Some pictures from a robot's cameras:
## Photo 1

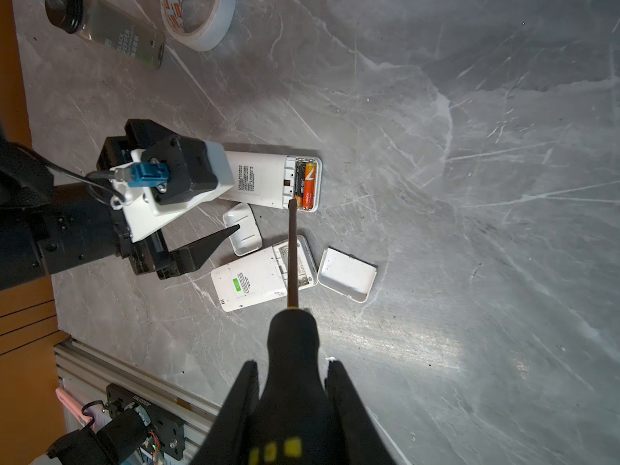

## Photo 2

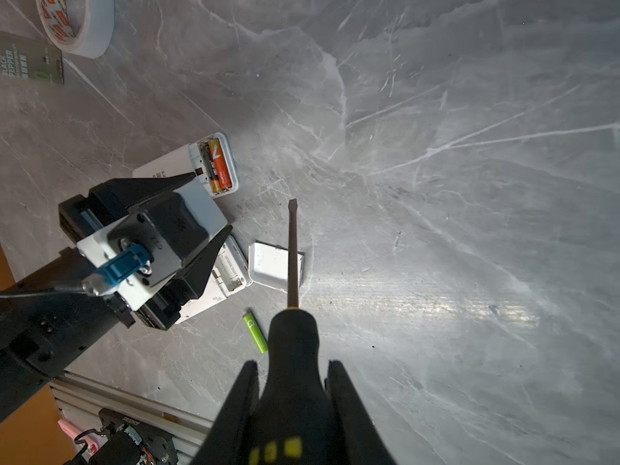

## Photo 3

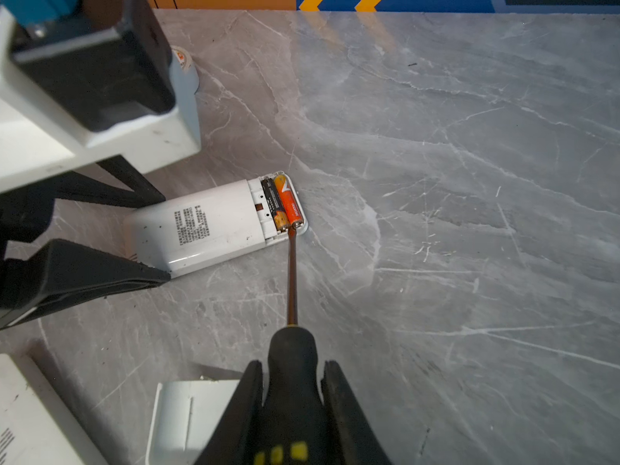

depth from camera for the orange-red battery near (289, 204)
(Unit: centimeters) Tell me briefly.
About 19.5 cm.
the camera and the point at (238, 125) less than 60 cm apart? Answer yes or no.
Yes
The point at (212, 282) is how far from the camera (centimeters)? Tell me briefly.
Approximately 18.7 cm.
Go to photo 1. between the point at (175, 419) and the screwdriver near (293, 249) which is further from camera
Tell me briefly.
Probably the point at (175, 419).
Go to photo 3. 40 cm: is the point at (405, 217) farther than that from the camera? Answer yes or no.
No
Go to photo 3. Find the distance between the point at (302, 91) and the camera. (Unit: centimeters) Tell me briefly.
The camera is 29.1 cm from the point at (302, 91).
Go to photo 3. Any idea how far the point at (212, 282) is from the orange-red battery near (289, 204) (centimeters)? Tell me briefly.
Roughly 7.8 cm.
